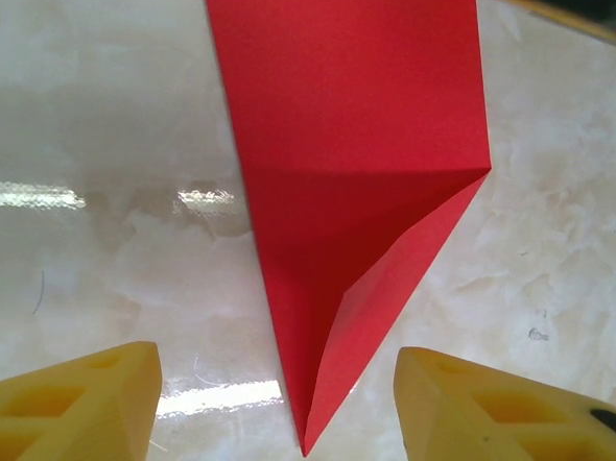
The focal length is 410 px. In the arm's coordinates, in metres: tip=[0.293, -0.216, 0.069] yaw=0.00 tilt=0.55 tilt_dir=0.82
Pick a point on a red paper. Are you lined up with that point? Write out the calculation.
Red paper: pixel (349, 58)
Going straight down, the gripper lands at: (216, 300)
Offset right in the picture ≈ 0.051 m
Offset up in the picture ≈ 0.091 m
Picture right, in the arm's axes = (cos(yaw), sin(yaw)) = (cos(0.00), sin(0.00)) = (1.000, 0.000)
Picture up, in the arm's axes = (-sin(yaw), cos(yaw)) = (0.000, 1.000)
Move = offset right · picture right + offset up · picture up = 0.051 · (1.000, 0.000) + 0.091 · (0.000, 1.000) = (0.051, 0.091) m
Goal = tip + move = (0.293, -0.216) + (0.051, 0.091) = (0.344, -0.125) m
Length of the move = √(0.051² + 0.091²) = 0.104 m
Lined up (within 0.02 m)? 0.104 ≥ 0.02, so no
